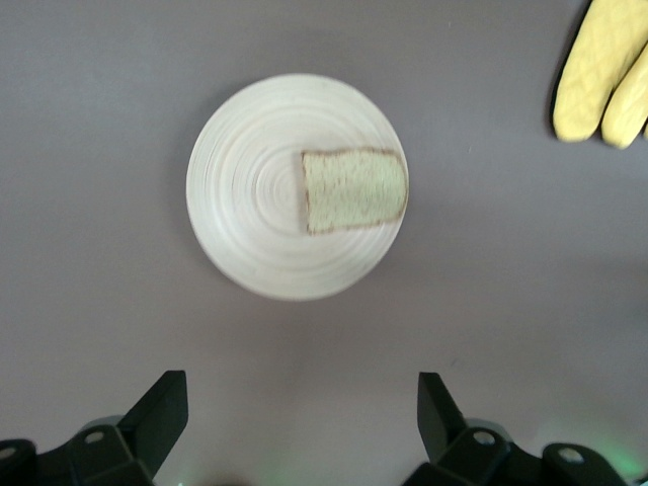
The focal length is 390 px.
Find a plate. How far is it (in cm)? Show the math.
Position in the image: (246, 199)
Opposite edges: (284, 299), (306, 73)
Apparent size = √((306 − 284)² + (299 − 73)²) = 227 px
Actual size ≈ 30.7 cm
Depth = focal length × actual size / apparent size = 390 × 30.7 / 227 = 52.7 cm
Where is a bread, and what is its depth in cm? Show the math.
Position in the image: (356, 186)
Opposite edges: (306, 193), (407, 185)
Apparent size = √((407 − 306)² + (193 − 185)²) = 101 px
Actual size ≈ 13.9 cm
Depth = focal length × actual size / apparent size = 390 × 13.9 / 101 = 53.7 cm
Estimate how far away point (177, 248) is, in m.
0.555
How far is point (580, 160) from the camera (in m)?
0.666
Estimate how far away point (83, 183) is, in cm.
50.5
